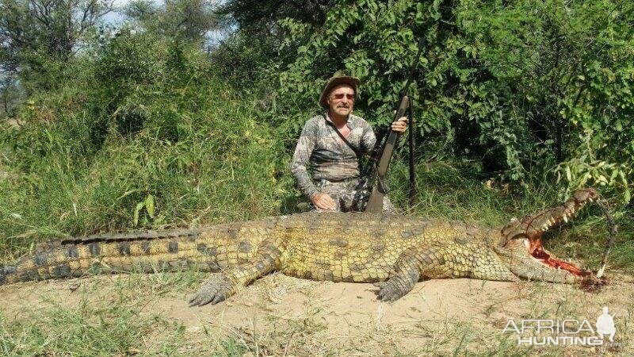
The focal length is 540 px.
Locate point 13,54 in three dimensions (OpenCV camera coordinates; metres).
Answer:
(-8.70, -3.56, 15.37)

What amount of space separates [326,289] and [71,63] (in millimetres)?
5988

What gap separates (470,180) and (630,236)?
1.64 metres

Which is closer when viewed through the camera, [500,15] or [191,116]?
[500,15]

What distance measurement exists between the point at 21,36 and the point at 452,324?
16.5 m

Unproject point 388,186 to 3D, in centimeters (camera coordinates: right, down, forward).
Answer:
(75, 8, 559)

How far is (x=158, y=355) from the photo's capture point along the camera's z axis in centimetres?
292

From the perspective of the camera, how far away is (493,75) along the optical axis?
564 cm

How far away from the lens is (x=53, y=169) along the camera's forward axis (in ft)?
18.5

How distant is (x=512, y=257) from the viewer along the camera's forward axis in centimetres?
406

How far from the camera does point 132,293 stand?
3.80 metres

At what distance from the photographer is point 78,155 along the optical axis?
608 centimetres

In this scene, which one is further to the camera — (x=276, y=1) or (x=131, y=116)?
(x=276, y=1)

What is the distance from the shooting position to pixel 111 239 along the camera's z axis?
13.9 feet

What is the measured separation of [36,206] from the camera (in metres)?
5.11

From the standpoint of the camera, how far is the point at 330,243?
13.8 feet

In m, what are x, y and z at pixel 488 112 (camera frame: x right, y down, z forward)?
(1.82, -0.70, 5.69)

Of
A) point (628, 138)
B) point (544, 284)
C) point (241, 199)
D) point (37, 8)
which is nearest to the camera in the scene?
point (544, 284)

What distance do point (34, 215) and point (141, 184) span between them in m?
0.99

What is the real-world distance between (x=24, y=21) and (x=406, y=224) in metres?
15.5

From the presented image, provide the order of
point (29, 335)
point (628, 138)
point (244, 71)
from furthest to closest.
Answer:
1. point (244, 71)
2. point (628, 138)
3. point (29, 335)

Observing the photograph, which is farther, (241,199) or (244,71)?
(244,71)

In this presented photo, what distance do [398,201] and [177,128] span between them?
2.62 m
